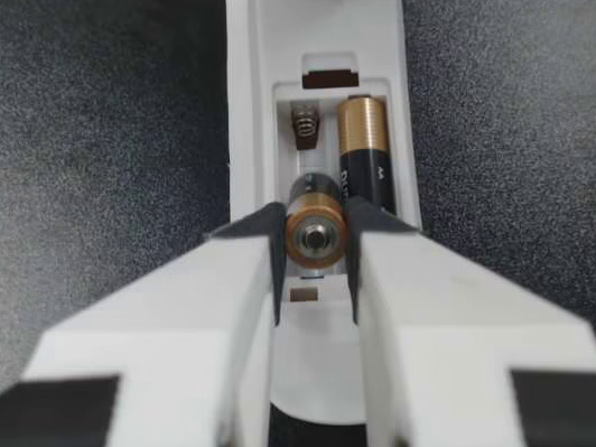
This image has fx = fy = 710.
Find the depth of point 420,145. ~21.9 cm
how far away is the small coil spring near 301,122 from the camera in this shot ~20.4 cm
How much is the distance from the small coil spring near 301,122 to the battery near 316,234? ~8.1 cm
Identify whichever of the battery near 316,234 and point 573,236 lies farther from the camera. point 573,236
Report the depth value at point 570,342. ~6.5 cm
